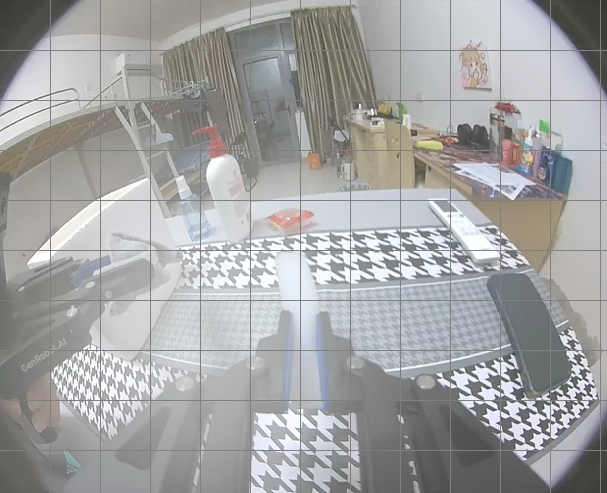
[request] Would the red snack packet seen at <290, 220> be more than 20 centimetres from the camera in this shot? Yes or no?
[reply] yes
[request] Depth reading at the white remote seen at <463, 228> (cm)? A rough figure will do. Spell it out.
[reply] thirty centimetres
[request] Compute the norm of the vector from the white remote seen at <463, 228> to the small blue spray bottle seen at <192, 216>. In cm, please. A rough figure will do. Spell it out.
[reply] forty-seven centimetres
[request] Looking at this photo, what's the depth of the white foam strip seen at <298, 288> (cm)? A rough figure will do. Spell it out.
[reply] fourteen centimetres
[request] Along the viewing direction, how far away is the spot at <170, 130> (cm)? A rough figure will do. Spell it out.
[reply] three hundred eight centimetres
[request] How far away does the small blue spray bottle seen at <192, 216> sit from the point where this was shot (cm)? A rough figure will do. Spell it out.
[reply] forty centimetres
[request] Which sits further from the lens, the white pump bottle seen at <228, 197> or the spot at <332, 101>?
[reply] the spot at <332, 101>
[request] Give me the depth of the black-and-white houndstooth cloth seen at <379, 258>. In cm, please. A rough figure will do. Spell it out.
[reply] thirty centimetres
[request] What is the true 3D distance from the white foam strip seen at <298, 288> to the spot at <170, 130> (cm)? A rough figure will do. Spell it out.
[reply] four hundred thirty-four centimetres
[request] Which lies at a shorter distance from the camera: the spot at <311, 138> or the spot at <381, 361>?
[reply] the spot at <381, 361>
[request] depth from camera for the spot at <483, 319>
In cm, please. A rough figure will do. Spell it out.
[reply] nineteen centimetres
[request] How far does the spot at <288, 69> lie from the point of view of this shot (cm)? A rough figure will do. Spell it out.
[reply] two hundred eighty-two centimetres
